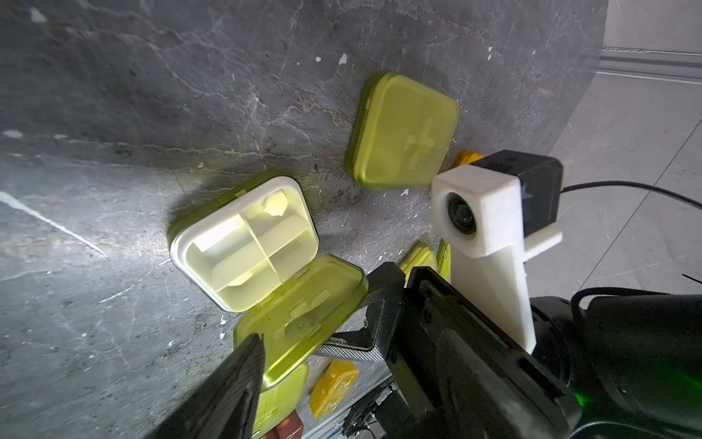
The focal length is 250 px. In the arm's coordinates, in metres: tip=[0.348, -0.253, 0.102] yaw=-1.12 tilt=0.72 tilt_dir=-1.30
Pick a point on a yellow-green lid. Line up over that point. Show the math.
Yellow-green lid: at (408, 116)
Going straight down, the gripper lands at: (271, 252)
Offset right in the picture ≈ 0.101 m
Offset up in the picture ≈ 0.055 m
Picture right, in the arm's axes = (cos(yaw), sin(yaw)) = (cos(-1.12), sin(-1.12)) = (0.436, -0.900)
Picture up, in the arm's axes = (-sin(yaw), cos(yaw)) = (0.900, 0.436)
Move = offset right * picture right + offset up * picture up = 0.101 * (0.436, -0.900) + 0.055 * (0.900, 0.436) = (0.094, -0.067) m
Target = tip + move = (0.348, -0.253) + (0.094, -0.067) = (0.442, -0.320) m
Distance to move = sqrt(0.094^2 + (-0.067)^2) = 0.115 m
Lined up to begin with (within 0.02 m)? 0.115 >= 0.02, so no
